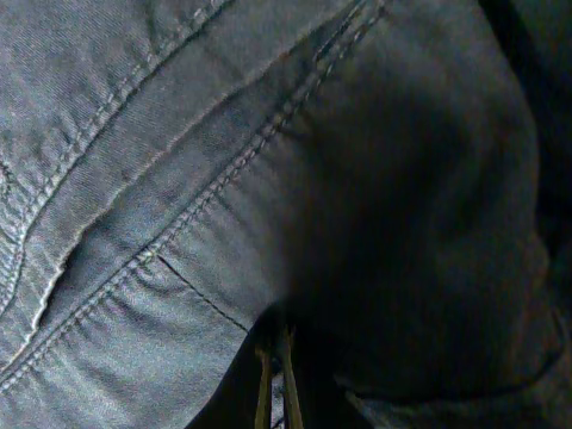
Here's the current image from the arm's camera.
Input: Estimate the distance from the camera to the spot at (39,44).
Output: 106mm
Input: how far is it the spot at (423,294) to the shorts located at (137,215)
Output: 78mm
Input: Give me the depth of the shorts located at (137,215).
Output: 108mm
